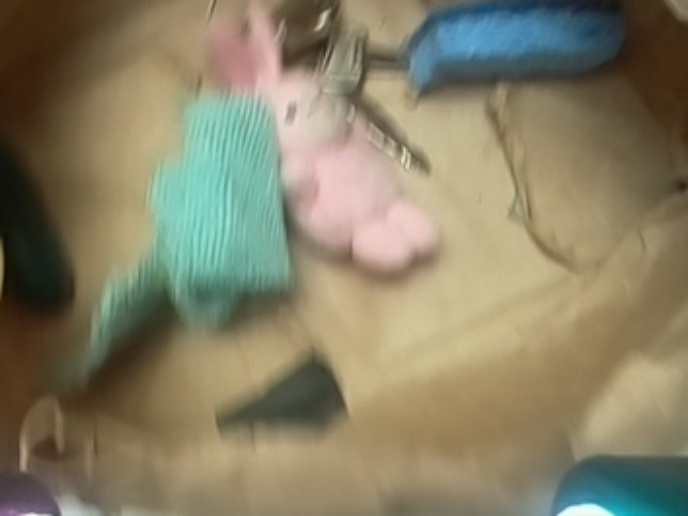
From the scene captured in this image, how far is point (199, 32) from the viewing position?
0.833 feet

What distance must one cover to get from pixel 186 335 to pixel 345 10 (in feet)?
0.461

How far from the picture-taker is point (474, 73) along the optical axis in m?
0.240

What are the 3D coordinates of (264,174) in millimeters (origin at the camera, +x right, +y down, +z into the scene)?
(-25, -27, 206)

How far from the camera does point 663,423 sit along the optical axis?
13.3 cm

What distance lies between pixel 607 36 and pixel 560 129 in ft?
0.118

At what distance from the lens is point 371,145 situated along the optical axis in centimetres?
23.1

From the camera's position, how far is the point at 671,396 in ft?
0.436

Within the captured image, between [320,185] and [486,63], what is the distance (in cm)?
7.4

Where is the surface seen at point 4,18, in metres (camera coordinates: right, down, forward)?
(-0.122, -0.088, 0.223)

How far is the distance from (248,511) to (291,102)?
13.9cm

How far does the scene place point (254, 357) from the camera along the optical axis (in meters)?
0.237

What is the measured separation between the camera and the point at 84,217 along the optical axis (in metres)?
0.246

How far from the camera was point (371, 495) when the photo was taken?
126 millimetres

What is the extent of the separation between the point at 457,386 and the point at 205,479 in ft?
0.414

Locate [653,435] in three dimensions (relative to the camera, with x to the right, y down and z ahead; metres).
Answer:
(0.064, 0.036, 0.132)

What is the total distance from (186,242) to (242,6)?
0.117 metres

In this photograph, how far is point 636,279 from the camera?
0.229m
